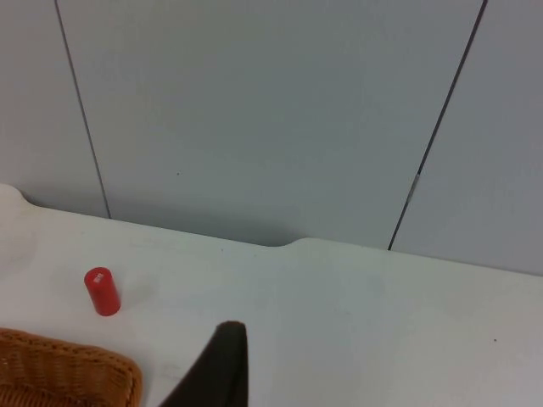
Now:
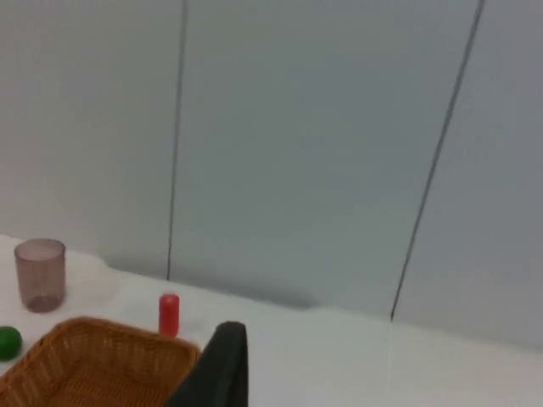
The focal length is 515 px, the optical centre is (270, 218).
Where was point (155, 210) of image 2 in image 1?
[69, 135]
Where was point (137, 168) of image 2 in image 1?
[28, 83]
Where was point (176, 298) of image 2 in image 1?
[108, 272]
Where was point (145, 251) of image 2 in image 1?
[71, 181]
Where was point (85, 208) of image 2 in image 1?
out of view
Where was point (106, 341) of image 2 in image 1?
[19, 357]
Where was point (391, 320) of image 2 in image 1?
[387, 249]
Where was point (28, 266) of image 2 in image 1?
out of view
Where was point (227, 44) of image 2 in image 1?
out of view
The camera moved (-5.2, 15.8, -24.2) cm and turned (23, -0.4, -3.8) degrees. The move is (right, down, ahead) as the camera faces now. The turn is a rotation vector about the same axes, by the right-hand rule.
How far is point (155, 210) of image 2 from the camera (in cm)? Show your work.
Match in image 1: (69, 135)
Lens distortion: small
Without the rotation = (69, 135) rotated by (-23, 0.4, 3.8) degrees = (70, 331)
Disparity in y = 331 - 210 = 121 px
Pixels from centre = 331 - 218 = 113 px
Depth = (focal length · move down - pixels from centre · move ahead) / disparity = (515 · 15.8 - 113 · (-24.2)) / 121 = (8137 - (-2734.6)) / 121 = 10871.6 / 121 = 89.8 cm
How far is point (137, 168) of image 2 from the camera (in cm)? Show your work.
Match in image 1: (28, 83)
Lens distortion: small
Without the rotation = (28, 83) rotated by (-23, 0.4, 3.8) degrees = (42, 278)
Disparity in y = 278 - 168 = 110 px
Pixels from centre = 278 - 218 = 60 px
Depth = (focal length · move down - pixels from centre · move ahead) / disparity = (515 · 15.8 - 60 · (-24.2)) / 110 = (8137 - (-1452)) / 110 = 9589 / 110 = 87.2 cm
